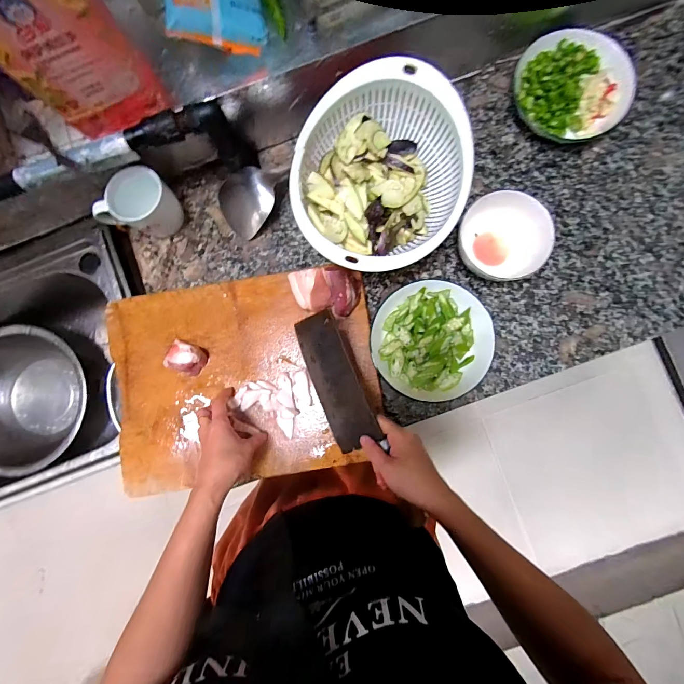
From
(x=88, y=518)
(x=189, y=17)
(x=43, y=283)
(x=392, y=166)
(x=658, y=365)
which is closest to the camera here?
(x=189, y=17)

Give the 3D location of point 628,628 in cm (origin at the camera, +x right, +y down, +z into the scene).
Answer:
(79.4, 79.6, 94.8)

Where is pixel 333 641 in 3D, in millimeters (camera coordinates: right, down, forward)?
(-6, 199, 227)

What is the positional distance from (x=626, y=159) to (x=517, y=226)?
0.218 m

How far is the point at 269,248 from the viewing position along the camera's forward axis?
540mm

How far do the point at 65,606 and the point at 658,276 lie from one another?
270.2 centimetres

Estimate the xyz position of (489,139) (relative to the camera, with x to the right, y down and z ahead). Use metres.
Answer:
(0.234, -0.321, 0.541)

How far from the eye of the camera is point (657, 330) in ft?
1.675

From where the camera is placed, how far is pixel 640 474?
125.9 centimetres

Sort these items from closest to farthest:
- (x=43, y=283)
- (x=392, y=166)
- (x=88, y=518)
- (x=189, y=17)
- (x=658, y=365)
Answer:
(x=189, y=17) → (x=392, y=166) → (x=43, y=283) → (x=658, y=365) → (x=88, y=518)

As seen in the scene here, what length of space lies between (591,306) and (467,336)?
196 millimetres

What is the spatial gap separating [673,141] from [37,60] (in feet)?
2.714

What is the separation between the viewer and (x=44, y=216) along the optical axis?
52.3cm

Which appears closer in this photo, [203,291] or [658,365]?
[203,291]

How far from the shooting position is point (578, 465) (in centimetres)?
138.2

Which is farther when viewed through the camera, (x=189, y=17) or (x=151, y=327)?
(x=151, y=327)

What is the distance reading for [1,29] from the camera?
11.54 inches

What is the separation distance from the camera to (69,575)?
6.028 ft

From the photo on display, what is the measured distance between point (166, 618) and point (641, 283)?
0.734 metres

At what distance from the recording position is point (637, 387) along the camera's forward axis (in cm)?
123.2

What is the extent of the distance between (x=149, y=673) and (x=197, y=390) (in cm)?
30.8

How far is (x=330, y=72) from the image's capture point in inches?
18.24

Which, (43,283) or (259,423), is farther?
(43,283)
